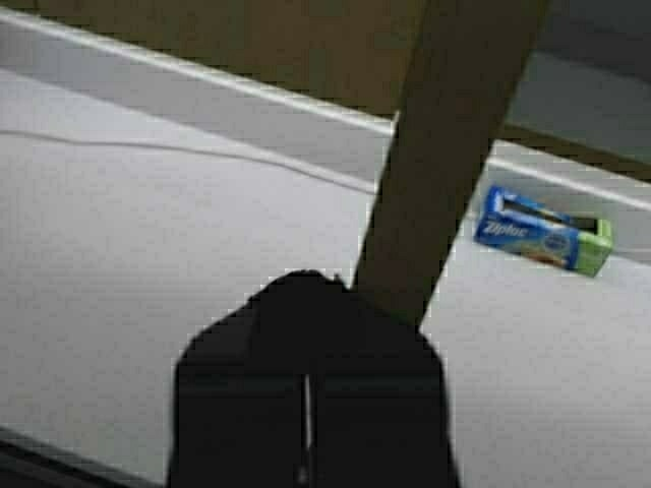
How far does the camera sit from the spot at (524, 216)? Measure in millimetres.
around 940 millimetres
